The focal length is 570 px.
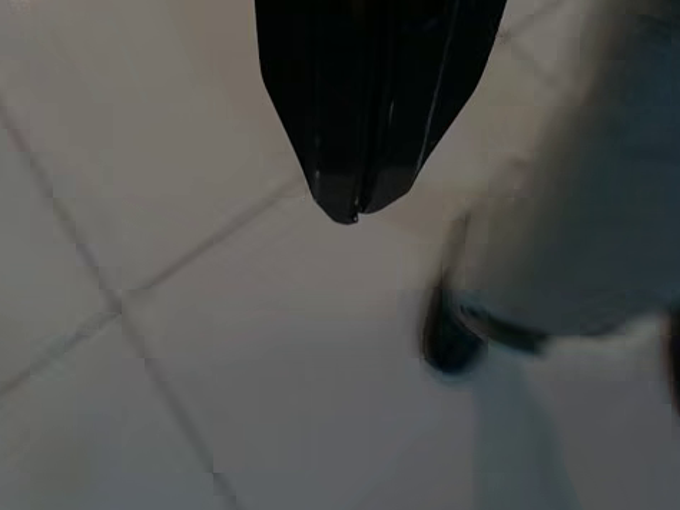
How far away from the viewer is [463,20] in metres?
0.069

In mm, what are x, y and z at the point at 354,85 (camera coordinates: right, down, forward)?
(2, -22, 74)

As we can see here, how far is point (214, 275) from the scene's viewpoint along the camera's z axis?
0.621 meters

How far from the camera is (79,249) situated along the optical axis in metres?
0.646

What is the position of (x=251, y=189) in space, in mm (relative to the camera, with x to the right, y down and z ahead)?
(-103, -75, 652)

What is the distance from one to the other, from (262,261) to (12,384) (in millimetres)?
312

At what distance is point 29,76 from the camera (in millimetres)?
761

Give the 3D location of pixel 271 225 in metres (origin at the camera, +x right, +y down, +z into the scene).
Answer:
(-0.078, -0.033, 0.635)

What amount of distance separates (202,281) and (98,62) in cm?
37.0

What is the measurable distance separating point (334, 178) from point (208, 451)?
54.1cm

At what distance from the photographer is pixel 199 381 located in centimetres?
58.7

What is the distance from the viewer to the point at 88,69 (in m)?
0.756

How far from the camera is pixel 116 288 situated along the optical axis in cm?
62.5

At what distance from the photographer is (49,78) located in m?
0.756

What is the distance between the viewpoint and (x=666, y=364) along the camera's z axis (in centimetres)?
57.6

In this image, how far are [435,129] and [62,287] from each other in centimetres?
64.5
